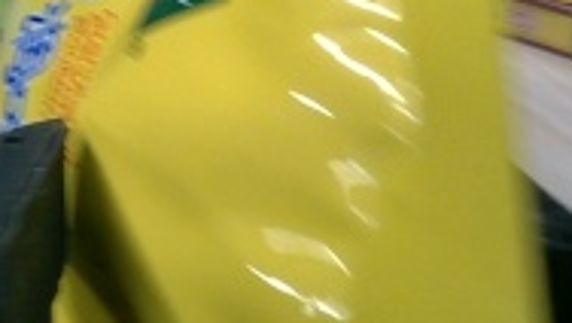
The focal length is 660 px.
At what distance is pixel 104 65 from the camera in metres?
0.106

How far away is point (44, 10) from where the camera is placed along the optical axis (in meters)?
0.131

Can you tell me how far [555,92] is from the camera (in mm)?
277

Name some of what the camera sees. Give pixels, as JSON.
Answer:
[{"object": "pouch", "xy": [284, 59]}]

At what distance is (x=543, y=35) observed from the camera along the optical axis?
0.289 meters
